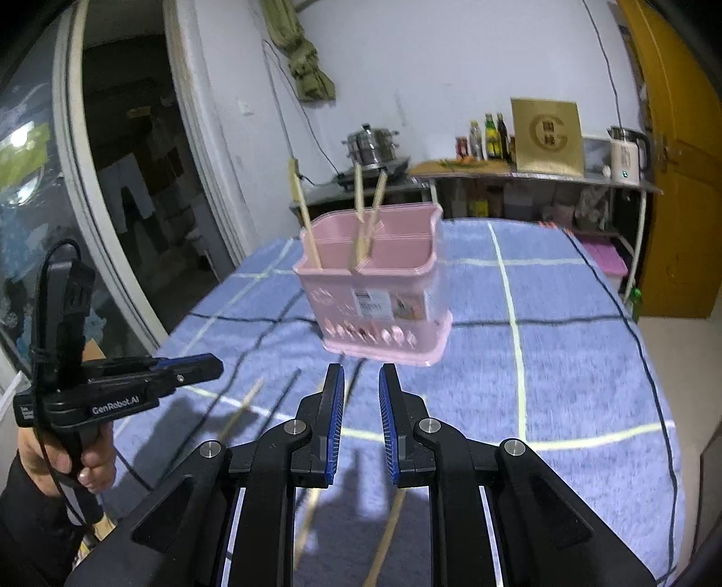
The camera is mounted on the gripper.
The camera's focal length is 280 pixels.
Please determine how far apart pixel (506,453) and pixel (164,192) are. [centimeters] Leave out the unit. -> 352.3
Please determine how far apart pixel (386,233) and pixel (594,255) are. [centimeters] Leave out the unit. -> 128.6
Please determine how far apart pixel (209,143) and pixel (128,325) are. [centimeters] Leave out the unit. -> 86.8
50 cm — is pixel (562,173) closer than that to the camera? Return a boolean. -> false
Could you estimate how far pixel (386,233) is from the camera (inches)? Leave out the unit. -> 12.3
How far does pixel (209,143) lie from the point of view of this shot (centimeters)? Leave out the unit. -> 98.1
